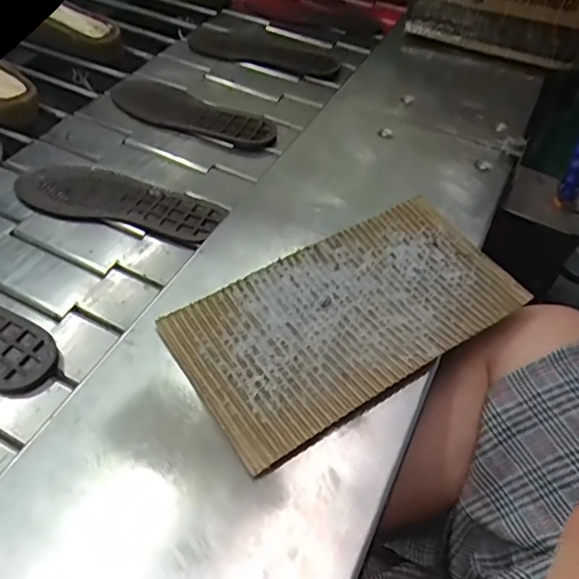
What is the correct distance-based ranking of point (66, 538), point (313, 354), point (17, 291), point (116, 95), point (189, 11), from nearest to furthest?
1. point (66, 538)
2. point (313, 354)
3. point (17, 291)
4. point (116, 95)
5. point (189, 11)

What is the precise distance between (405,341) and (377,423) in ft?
0.254

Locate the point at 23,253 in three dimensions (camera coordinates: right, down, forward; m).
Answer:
(-0.277, -0.037, 0.566)

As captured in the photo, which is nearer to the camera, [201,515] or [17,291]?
[201,515]

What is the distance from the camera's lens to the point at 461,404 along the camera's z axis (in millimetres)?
498

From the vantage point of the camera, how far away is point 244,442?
396 millimetres

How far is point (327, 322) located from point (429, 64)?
1.593 ft

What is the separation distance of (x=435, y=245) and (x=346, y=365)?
17.3 cm

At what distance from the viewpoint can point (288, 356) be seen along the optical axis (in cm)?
44.7

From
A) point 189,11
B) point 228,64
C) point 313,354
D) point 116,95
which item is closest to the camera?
point 313,354

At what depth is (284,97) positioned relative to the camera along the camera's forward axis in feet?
2.600

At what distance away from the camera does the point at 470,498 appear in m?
0.477

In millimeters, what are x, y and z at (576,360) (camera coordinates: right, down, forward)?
(246, 61, 465)

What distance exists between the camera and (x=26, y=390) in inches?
18.22

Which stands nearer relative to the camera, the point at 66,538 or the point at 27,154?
the point at 66,538

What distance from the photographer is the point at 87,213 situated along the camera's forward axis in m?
0.607

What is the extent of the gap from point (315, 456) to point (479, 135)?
46.6 cm

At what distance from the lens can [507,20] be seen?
74.0 cm

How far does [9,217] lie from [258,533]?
1.466 ft

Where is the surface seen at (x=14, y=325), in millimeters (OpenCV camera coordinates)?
(-251, 33, 497)

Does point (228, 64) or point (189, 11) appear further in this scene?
point (189, 11)

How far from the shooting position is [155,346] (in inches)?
17.54

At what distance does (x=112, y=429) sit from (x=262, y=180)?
31.8 cm
